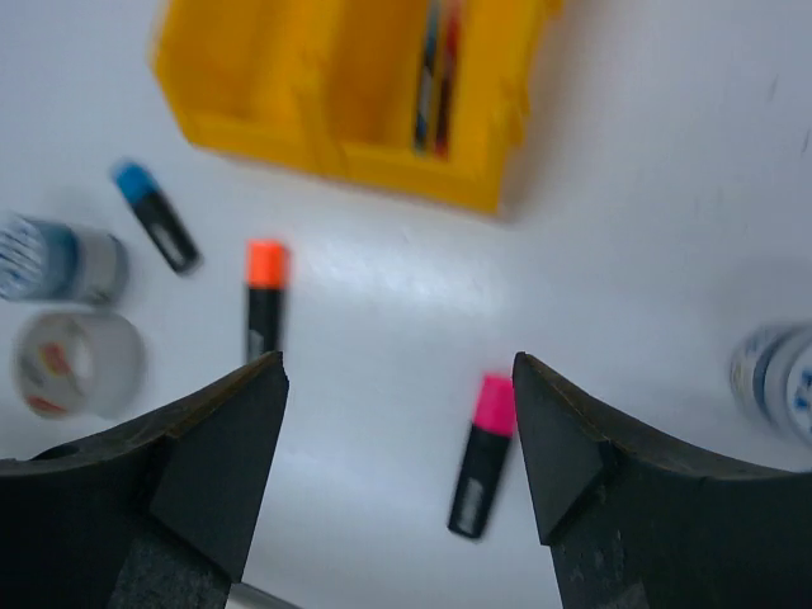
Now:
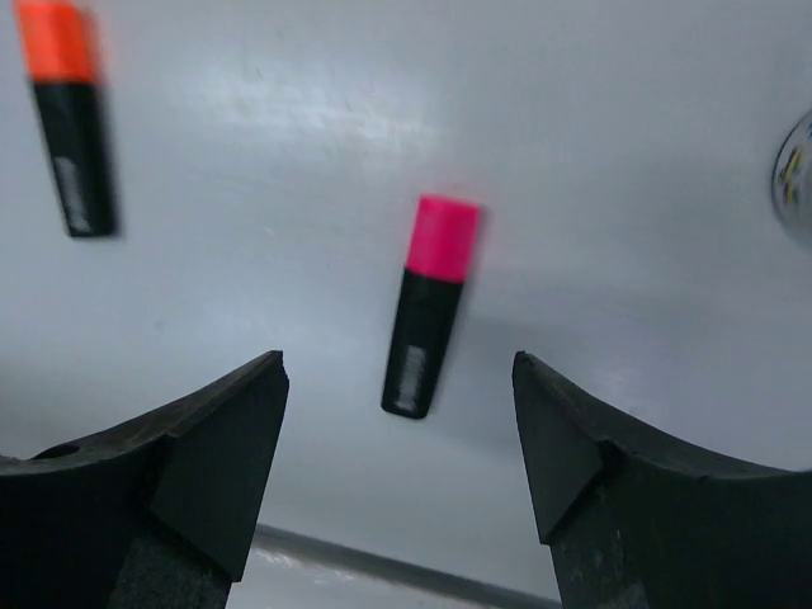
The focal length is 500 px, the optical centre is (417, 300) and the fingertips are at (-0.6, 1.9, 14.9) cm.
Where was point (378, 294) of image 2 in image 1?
[450, 440]
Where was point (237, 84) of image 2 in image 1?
[377, 284]
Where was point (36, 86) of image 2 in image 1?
[249, 288]
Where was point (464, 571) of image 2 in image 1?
out of view
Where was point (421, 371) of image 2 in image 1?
[479, 501]
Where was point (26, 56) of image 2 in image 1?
[247, 271]
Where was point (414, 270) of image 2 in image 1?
[478, 425]
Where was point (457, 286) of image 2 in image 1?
[507, 439]
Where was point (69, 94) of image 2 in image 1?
[266, 295]
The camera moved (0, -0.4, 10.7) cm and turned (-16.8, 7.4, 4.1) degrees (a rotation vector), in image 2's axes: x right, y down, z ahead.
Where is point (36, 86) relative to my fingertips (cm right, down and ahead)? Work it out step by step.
Same point in image 1: (249, 288)
Lens distortion: small
Without the rotation = (249, 288) rotated by (16.8, -7.4, -4.1) degrees = (156, 147)
Parallax in x = 156 - 36 = 120 px
Pixels from centre = 156 - 417 = -261 px
Depth = (focal length * move right - pixels from centre * move ahead) / parallax = (500 * 0 - (-261) * 10.7) / 120 = (0 - (-2792.7)) / 120 = 2792.7 / 120 = 23.3 cm
Right of the camera: about -18.0 cm
Down from the camera: about -10.1 cm
Offset = (right, down, depth) - fingertips = (-18.0, -10.1, 23.3) - (-0.6, 1.9, 14.9) = (-17.4, -12.0, 8.4) cm
Between the fingers? no
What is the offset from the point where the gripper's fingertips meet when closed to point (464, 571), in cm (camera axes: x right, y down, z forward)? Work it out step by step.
Same point in image 1: out of view, so can't triangulate
Depth by eye: about 26.9 cm
Right of the camera = (x - centre x) * depth / focal length = (464 - 417) * 26.9 / 500 = 2.5 cm
Down from the camera = (y - centre y) * depth / focal length = (571 - 300) * 26.9 / 500 = 14.6 cm
Offset = (right, down, depth) - fingertips = (2.5, 14.6, 26.9) - (-0.6, 1.9, 14.9) = (3.1, 12.7, 12.0) cm
Between the fingers? no
